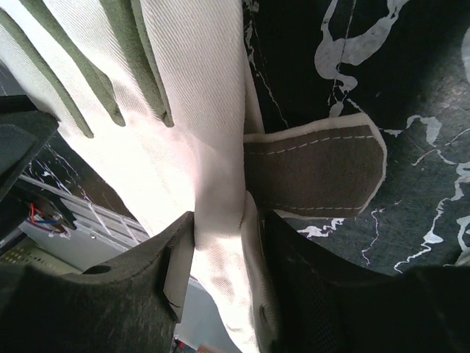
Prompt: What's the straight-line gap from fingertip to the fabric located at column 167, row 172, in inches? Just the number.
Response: 1.6

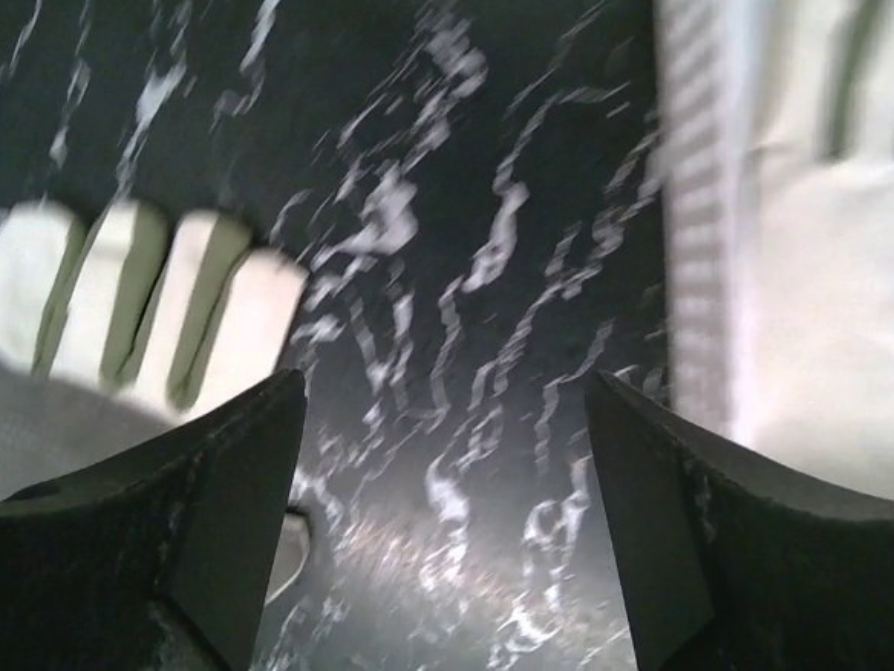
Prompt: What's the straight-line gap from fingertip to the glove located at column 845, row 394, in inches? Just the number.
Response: 8.5

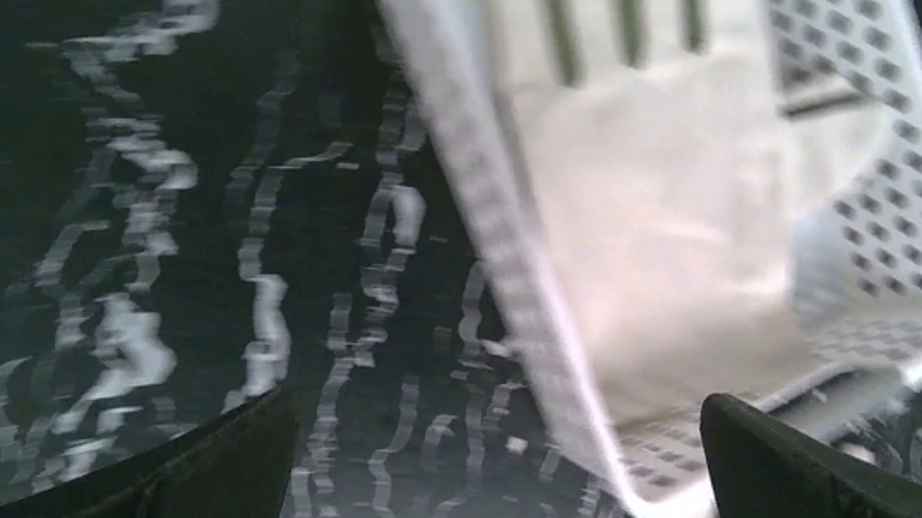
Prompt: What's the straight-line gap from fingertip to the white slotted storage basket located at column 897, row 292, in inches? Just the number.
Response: 11.3

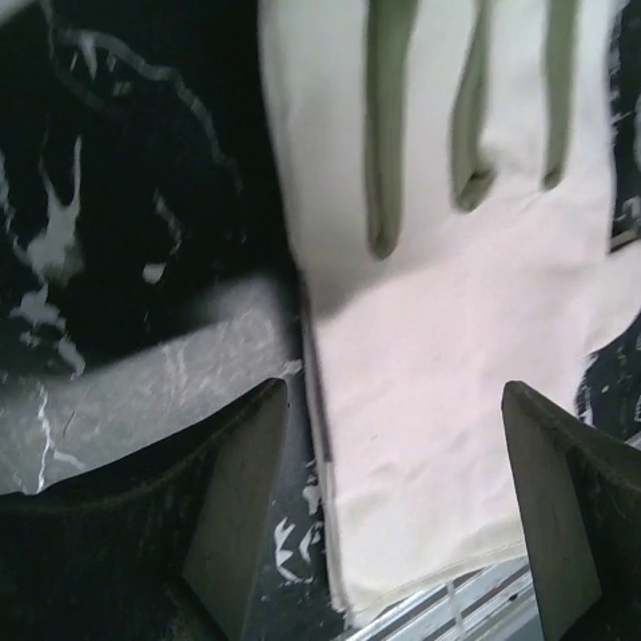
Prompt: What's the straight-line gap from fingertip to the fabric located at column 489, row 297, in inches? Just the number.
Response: 2.8

